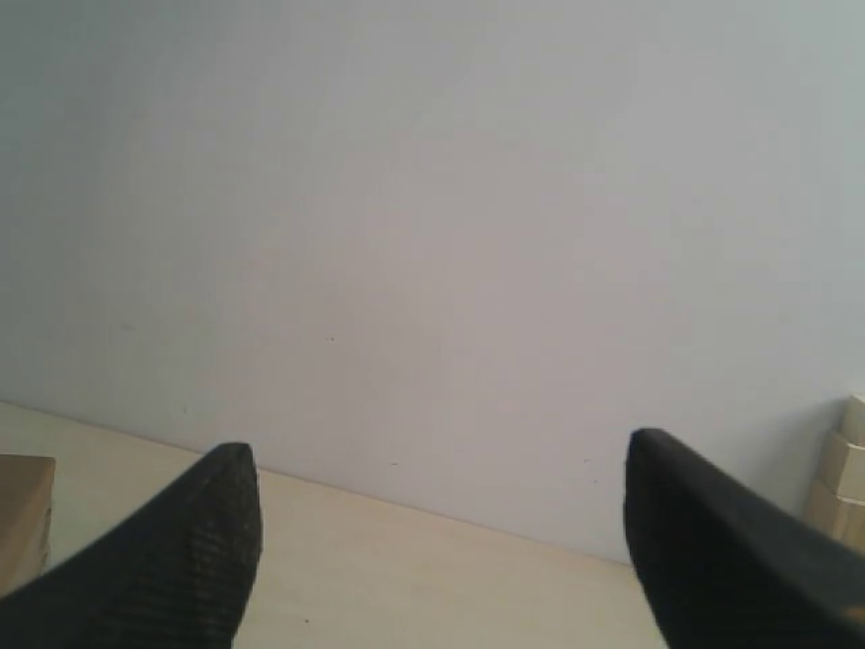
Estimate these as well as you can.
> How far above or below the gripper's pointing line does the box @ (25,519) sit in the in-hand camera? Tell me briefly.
Target offset 186 millimeters down.
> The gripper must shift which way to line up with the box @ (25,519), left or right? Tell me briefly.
Left, as far as I can tell.
